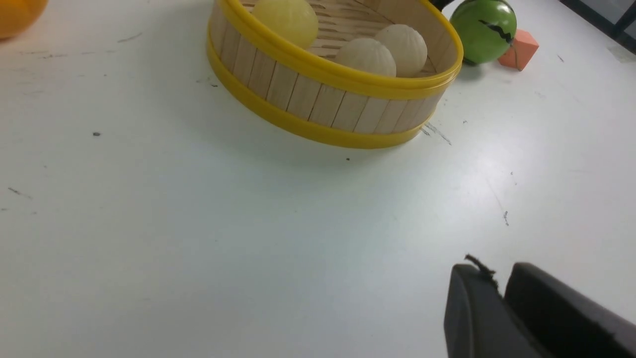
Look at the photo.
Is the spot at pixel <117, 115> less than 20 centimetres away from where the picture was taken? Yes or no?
No

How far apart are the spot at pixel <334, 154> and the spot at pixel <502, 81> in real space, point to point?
Close to 29.5 centimetres.

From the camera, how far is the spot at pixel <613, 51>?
It's roughly 76.6 centimetres from the lens.

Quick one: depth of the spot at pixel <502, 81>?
Depth: 54.1 centimetres.

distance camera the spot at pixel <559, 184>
It's roughly 42.6 centimetres from the lens.

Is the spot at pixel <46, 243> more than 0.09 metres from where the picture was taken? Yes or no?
Yes

